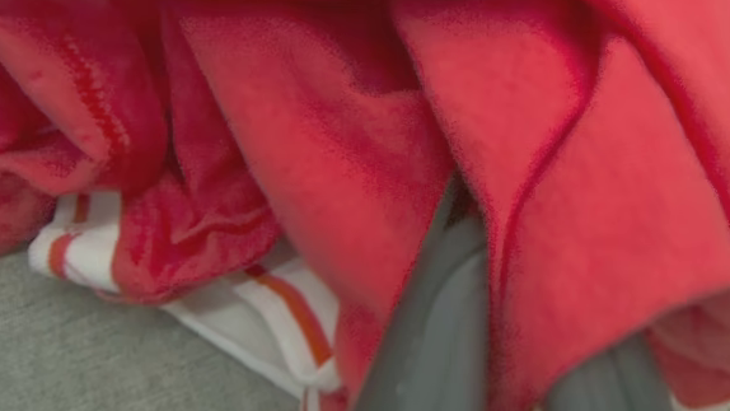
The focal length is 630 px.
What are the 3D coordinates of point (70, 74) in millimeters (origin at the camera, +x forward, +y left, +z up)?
(146, 61, 28)

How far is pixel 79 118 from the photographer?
14.6 cm

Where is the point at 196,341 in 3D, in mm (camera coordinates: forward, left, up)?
(153, 35, -29)

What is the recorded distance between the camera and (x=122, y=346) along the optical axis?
0.496ft

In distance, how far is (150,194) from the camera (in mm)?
161

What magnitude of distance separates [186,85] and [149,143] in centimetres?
2.1

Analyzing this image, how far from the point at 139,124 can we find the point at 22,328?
4.8 cm

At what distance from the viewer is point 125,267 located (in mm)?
148

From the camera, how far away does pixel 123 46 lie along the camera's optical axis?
144mm

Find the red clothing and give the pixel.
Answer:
[421,31]

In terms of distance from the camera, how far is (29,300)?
6.26 inches

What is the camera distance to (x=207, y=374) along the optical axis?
0.148 meters

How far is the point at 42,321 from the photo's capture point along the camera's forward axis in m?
0.155
